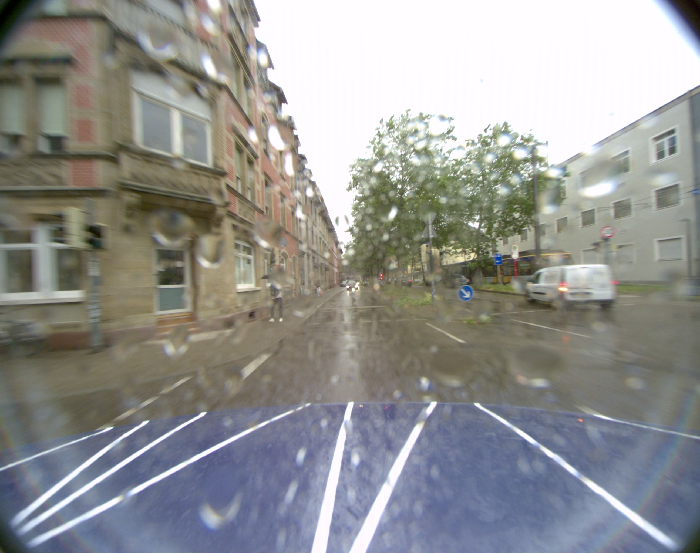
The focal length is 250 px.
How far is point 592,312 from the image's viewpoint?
8.83 meters

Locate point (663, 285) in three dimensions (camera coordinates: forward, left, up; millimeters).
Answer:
(18264, -23196, -436)

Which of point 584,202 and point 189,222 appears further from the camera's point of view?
point 584,202

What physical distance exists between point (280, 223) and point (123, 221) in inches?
356

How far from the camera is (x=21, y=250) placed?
19.6 feet

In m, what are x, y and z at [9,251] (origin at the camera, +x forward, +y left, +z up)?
(5.96, 8.29, 0.68)

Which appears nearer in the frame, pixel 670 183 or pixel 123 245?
pixel 123 245

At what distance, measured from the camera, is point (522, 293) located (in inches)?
653

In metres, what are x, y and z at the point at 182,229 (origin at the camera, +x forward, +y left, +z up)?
(7.03, 4.83, 1.43)

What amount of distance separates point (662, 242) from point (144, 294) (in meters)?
31.4

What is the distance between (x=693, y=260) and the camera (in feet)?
54.9

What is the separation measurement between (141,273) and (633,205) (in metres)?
32.4

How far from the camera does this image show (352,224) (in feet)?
99.6

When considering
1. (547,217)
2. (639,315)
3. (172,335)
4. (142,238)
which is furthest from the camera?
(547,217)

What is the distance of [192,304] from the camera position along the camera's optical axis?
735 cm

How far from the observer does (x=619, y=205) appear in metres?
21.4

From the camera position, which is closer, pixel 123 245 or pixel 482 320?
pixel 123 245

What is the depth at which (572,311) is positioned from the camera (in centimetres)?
916

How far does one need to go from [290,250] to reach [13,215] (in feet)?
38.3

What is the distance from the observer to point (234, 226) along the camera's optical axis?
28.2 ft

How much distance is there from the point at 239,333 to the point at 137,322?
2.56m

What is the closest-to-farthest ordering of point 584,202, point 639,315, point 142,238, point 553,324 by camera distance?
point 142,238 < point 639,315 < point 553,324 < point 584,202

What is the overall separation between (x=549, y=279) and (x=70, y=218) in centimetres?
1544
